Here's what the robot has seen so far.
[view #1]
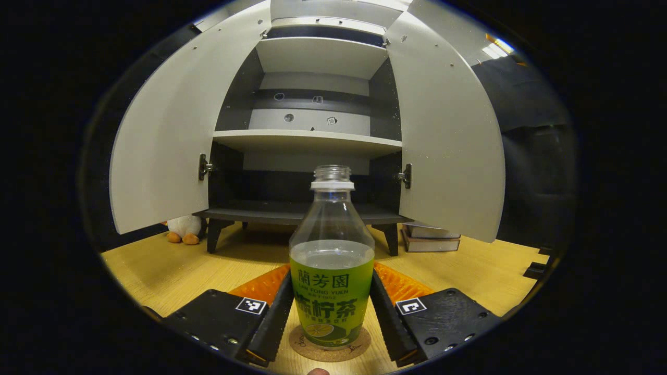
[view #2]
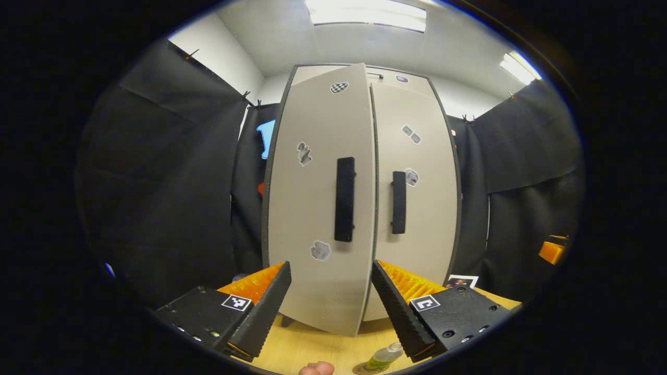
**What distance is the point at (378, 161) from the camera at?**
The camera is separated from the point at (378, 161) by 32.6 centimetres.

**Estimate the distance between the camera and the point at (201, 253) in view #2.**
The point at (201, 253) in view #2 lies at roughly 59.3 centimetres from the camera.

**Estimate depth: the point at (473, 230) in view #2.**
The point at (473, 230) in view #2 has a depth from the camera of 86.0 centimetres.

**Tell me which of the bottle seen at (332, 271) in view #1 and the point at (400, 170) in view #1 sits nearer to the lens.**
In the comparison between the bottle seen at (332, 271) in view #1 and the point at (400, 170) in view #1, the closer to the camera is the bottle seen at (332, 271) in view #1.

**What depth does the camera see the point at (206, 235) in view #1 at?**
The range from the camera to the point at (206, 235) in view #1 is 39.1 centimetres.

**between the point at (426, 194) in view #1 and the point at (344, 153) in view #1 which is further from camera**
Of the point at (426, 194) in view #1 and the point at (344, 153) in view #1, the one with the larger depth is the point at (344, 153) in view #1.

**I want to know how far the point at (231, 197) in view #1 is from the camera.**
The camera sees the point at (231, 197) in view #1 at a depth of 43.7 centimetres.

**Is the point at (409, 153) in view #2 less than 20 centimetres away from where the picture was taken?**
no

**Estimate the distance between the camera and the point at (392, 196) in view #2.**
Looking through the camera, the point at (392, 196) in view #2 is about 32.5 centimetres away.

